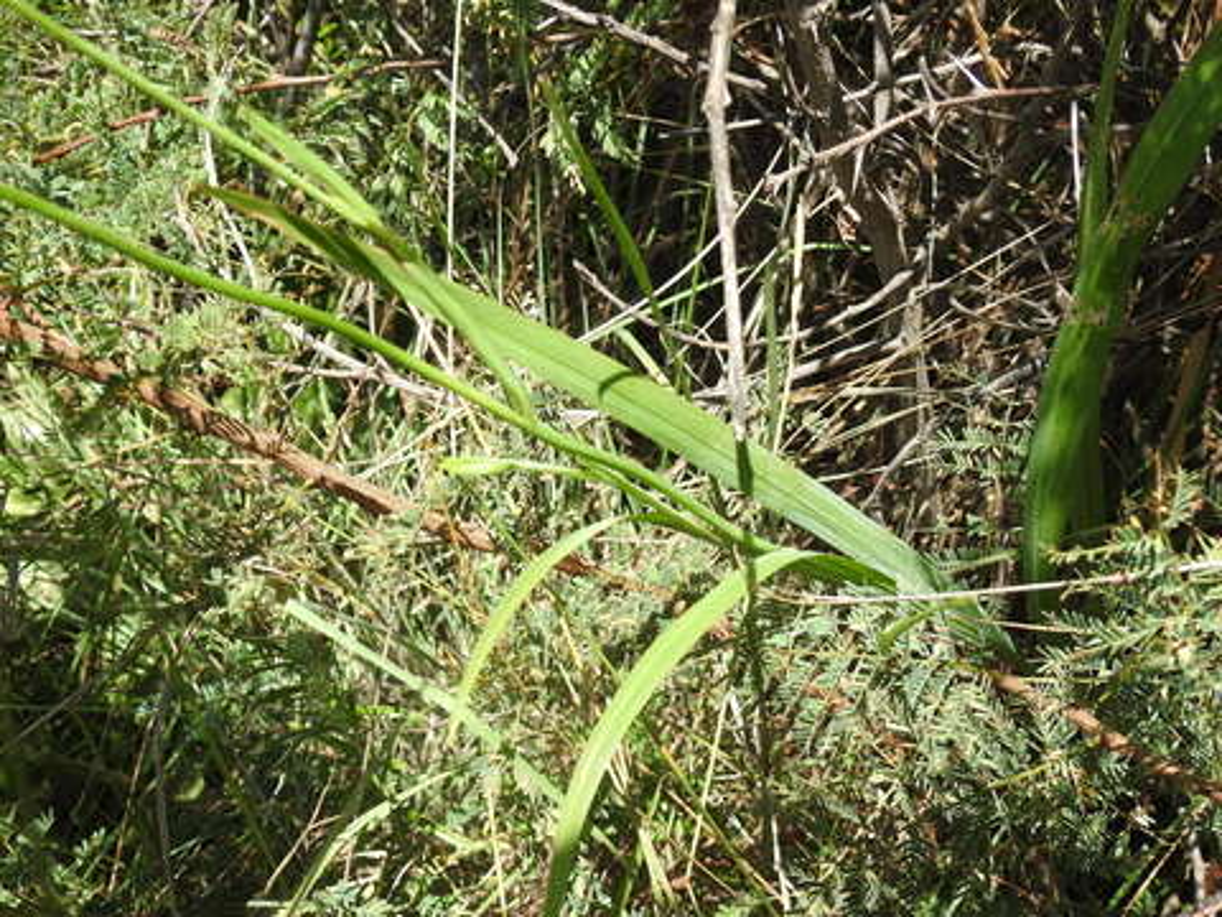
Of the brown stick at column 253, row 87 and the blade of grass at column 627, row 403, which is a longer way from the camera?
the brown stick

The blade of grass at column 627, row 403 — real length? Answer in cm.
36.9 cm

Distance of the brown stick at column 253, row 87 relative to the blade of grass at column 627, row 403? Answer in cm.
36.7 cm

